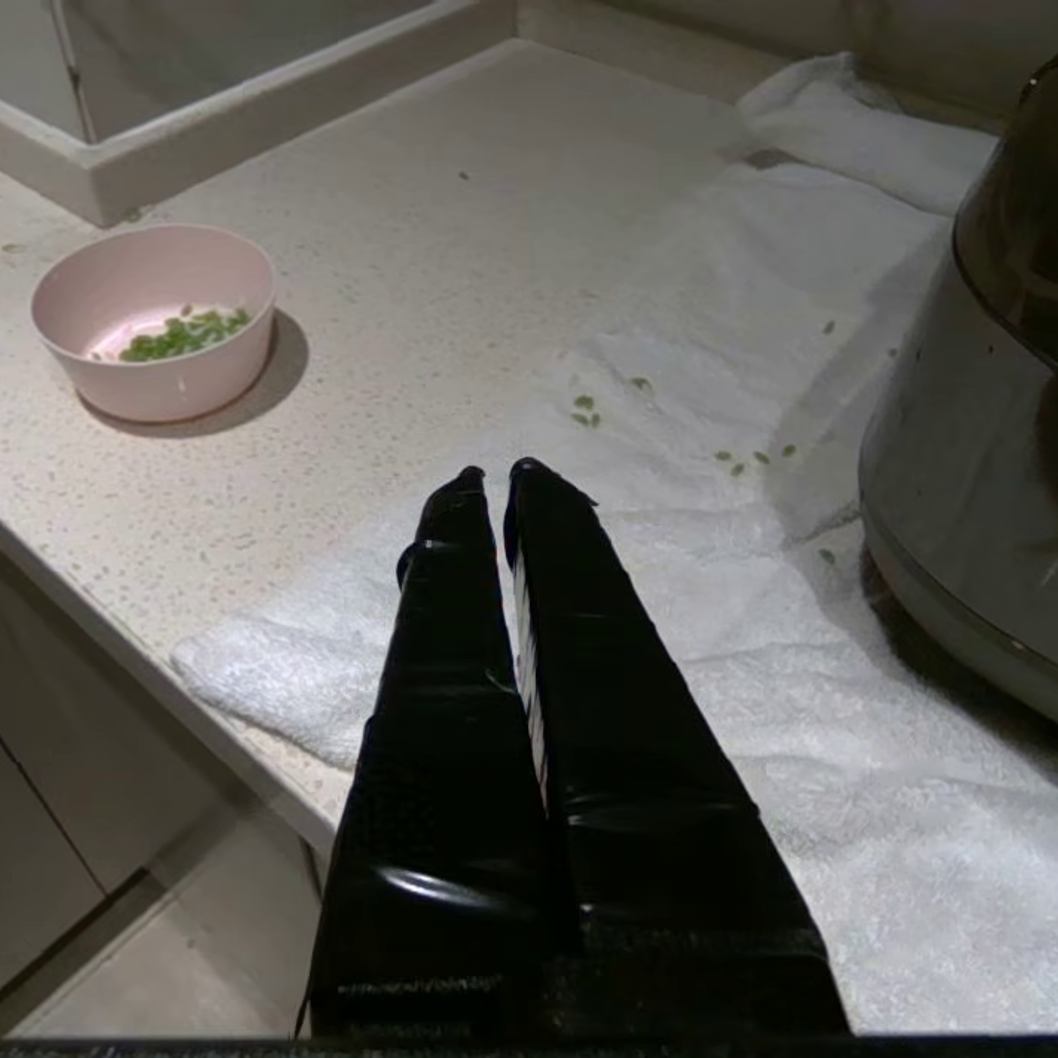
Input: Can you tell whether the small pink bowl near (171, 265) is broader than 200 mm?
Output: No
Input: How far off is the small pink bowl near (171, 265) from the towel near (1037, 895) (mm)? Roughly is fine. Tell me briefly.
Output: Roughly 474 mm.
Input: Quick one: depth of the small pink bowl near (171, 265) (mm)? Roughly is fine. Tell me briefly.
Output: Roughly 515 mm from the viewpoint.
